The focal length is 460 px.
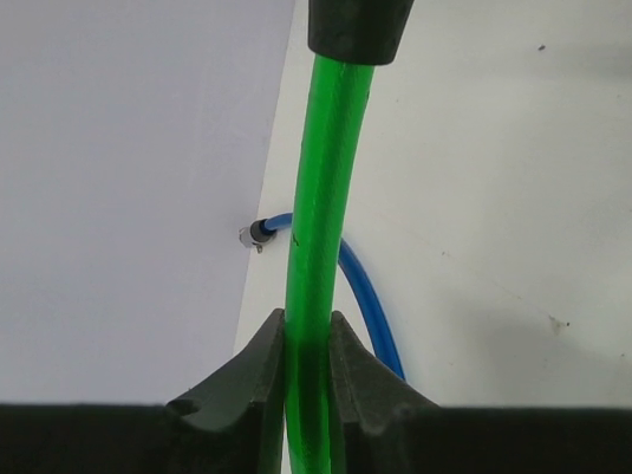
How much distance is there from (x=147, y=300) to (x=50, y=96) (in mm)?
244

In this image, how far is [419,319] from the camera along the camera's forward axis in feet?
0.812

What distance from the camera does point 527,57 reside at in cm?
19.8

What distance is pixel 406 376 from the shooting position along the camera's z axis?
0.254 m

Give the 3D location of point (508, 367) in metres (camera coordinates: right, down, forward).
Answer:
(0.081, 0.055, 0.189)

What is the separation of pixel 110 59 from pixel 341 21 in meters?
0.462

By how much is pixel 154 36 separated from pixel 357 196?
29.9 cm

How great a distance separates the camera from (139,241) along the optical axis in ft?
1.744

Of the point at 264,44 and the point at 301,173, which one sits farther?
the point at 264,44

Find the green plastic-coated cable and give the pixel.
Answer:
(321,209)

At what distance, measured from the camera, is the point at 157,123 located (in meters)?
0.501

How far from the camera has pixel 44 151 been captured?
471 millimetres

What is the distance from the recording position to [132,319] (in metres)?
0.556

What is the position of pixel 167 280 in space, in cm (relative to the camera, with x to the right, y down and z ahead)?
(-18.1, 5.3, 55.6)

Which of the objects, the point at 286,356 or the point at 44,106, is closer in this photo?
the point at 286,356

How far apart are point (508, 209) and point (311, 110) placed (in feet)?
0.443

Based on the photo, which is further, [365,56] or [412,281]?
[412,281]

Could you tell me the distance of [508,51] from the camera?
20.8 cm
